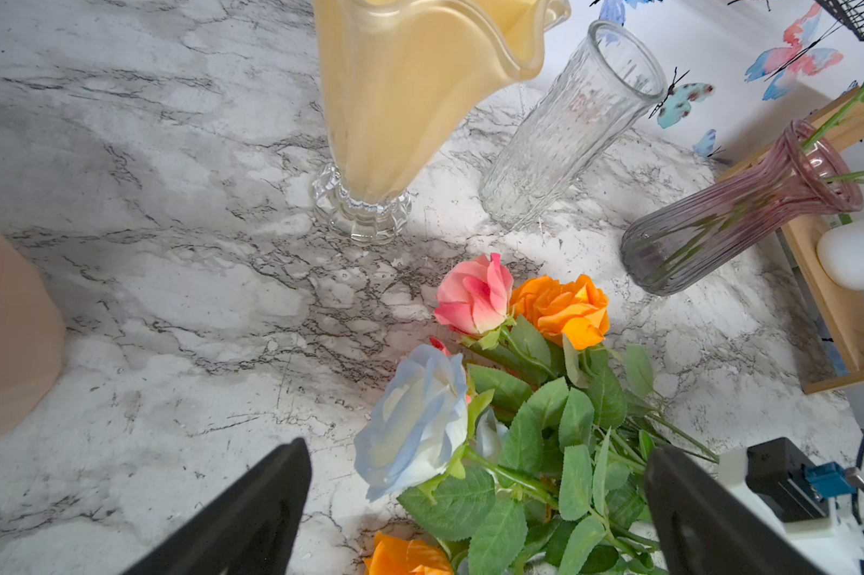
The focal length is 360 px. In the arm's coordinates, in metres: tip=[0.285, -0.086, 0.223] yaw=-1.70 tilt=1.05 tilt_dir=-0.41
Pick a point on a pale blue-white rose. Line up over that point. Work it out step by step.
Pale blue-white rose: at (412, 436)
Going straight down, the gripper lands at: (382, 470)
Gap right in the picture ~ 0.010 m
Gap up in the picture ~ 0.013 m
Picture right, in the arm's axes = (cos(yaw), sin(yaw)) = (cos(-1.70), sin(-1.70)) = (-0.129, -0.992)
Picture up, in the arm's axes = (-sin(yaw), cos(yaw)) = (0.992, -0.129)
Move = gap right * picture right + gap up * picture up = 0.010 * (-0.129, -0.992) + 0.013 * (0.992, -0.129) = (0.012, -0.012) m
Target = tip + move = (0.285, -0.086) + (0.012, -0.012) = (0.297, -0.098) m
Length of the move = sqrt(0.012**2 + (-0.012)**2) = 0.017 m
Lined up to begin with (within 0.02 m)? 0.017 < 0.02, so yes
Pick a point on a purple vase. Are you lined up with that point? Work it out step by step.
Purple vase: at (685, 239)
Going straight down, the gripper lands at: (382, 470)
Gap right in the picture ~ 0.313 m
Gap up in the picture ~ 0.213 m
Picture right, in the arm's axes = (cos(yaw), sin(yaw)) = (cos(-1.70), sin(-1.70)) = (-0.129, -0.992)
Picture up, in the arm's axes = (-sin(yaw), cos(yaw)) = (0.992, -0.129)
Move = gap right * picture right + gap up * picture up = 0.313 * (-0.129, -0.992) + 0.213 * (0.992, -0.129) = (0.171, -0.338) m
Target = tip + move = (0.285, -0.086) + (0.171, -0.338) = (0.456, -0.424) m
Length of the move = sqrt(0.171**2 + (-0.338)**2) = 0.379 m
Lined up (within 0.02 m)? 0.379 >= 0.02, so no
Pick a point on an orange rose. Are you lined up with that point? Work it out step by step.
Orange rose: at (566, 309)
Going straight down, the gripper lands at: (382, 470)
Gap right in the picture ~ 0.134 m
Gap up in the picture ~ 0.105 m
Picture right, in the arm's axes = (cos(yaw), sin(yaw)) = (cos(-1.70), sin(-1.70)) = (-0.129, -0.992)
Picture up, in the arm's axes = (-sin(yaw), cos(yaw)) = (0.992, -0.129)
Move = gap right * picture right + gap up * picture up = 0.134 * (-0.129, -0.992) + 0.105 * (0.992, -0.129) = (0.087, -0.146) m
Target = tip + move = (0.285, -0.086) + (0.087, -0.146) = (0.372, -0.232) m
Length of the move = sqrt(0.087**2 + (-0.146)**2) = 0.170 m
Lined up (within 0.02 m)? 0.170 >= 0.02, so no
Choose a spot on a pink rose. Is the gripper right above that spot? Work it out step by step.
Pink rose: at (476, 286)
Going straight down, the gripper lands at: (382, 470)
Gap right in the picture ~ 0.056 m
Gap up in the picture ~ 0.109 m
Picture right, in the arm's axes = (cos(yaw), sin(yaw)) = (cos(-1.70), sin(-1.70)) = (-0.129, -0.992)
Picture up, in the arm's axes = (-sin(yaw), cos(yaw)) = (0.992, -0.129)
Move = gap right * picture right + gap up * picture up = 0.056 * (-0.129, -0.992) + 0.109 * (0.992, -0.129) = (0.101, -0.070) m
Target = tip + move = (0.285, -0.086) + (0.101, -0.070) = (0.386, -0.156) m
Length of the move = sqrt(0.101**2 + (-0.070)**2) = 0.123 m
Lined up (within 0.02 m)? 0.123 >= 0.02, so no
